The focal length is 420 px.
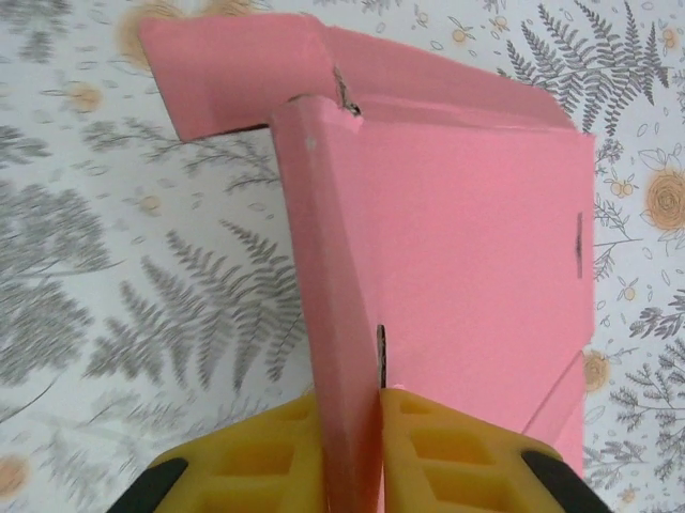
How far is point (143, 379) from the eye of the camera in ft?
0.763

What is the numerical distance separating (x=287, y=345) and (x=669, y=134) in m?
0.320

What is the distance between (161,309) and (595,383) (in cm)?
29.6

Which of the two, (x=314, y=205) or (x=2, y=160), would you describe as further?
(x=2, y=160)

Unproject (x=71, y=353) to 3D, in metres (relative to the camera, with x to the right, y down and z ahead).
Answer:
(-0.150, 0.052, 0.225)

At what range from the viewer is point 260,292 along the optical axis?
0.246m

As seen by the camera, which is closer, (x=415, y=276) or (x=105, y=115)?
(x=415, y=276)

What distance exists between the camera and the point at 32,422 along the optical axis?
221 millimetres

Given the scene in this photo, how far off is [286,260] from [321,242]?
17.9 centimetres

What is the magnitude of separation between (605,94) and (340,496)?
13.09 inches

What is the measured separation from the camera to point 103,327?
22.8 cm

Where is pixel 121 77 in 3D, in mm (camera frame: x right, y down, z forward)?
(-126, -100, 231)

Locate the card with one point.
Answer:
[482,257]

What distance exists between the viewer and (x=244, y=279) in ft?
0.802

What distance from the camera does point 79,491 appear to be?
0.740 ft

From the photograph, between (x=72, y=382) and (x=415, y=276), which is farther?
(x=72, y=382)

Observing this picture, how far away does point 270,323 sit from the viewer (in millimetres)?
248

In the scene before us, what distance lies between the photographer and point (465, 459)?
72 millimetres
